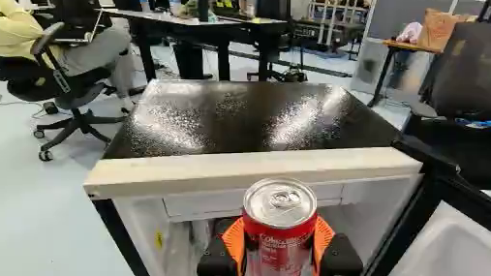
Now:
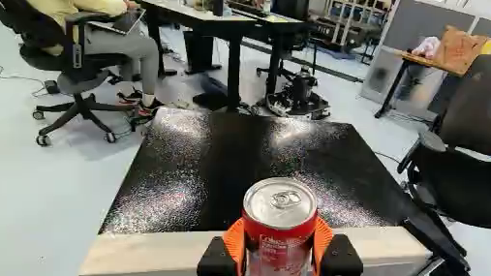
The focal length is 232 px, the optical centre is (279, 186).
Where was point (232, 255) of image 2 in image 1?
on the gripper
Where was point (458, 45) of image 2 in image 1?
[440, 25]
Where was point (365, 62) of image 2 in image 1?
[353, 59]
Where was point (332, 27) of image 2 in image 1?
[317, 28]
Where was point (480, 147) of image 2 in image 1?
[473, 114]
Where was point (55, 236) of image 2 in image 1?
[63, 241]
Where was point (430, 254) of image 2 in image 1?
[421, 165]
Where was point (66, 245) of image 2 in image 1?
[74, 248]
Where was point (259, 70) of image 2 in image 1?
[249, 74]
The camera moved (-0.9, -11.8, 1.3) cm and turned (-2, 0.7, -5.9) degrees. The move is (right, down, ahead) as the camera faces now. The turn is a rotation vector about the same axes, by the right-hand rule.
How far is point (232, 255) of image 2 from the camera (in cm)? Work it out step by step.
Match in image 1: it moves with the camera, so can't triangulate
Depth by eye ≈ 14.6 cm
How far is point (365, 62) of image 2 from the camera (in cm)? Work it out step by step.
Match in image 1: (353, 59)
Lens distortion: small
Corrected for the turn = (353, 59) rotated by (2, -0.7, 5.9) degrees = (365, 57)
Parallax in y = 57 - 62 = -5 px, too small to triangulate
Depth by eye ≈ 518.1 cm
